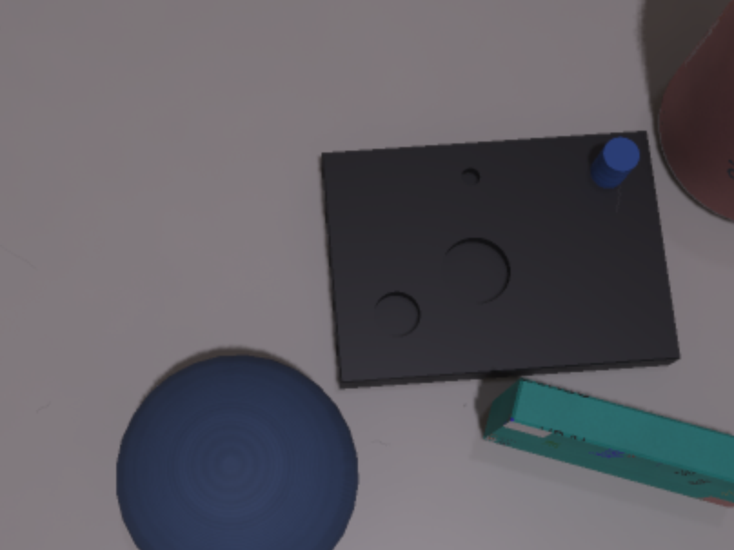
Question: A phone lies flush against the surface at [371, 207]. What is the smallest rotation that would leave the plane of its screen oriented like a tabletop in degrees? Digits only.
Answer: 0

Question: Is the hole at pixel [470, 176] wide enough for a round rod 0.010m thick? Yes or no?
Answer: No

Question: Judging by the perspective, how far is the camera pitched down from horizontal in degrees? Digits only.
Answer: 74

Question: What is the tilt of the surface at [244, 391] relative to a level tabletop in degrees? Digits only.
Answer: 36

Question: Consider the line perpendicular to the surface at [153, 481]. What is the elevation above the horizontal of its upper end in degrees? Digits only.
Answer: 53

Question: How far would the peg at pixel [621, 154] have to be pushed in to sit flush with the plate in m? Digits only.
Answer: 0.014

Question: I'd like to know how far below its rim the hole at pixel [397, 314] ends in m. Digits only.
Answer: 0.005

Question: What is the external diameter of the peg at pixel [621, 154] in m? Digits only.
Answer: 0.011

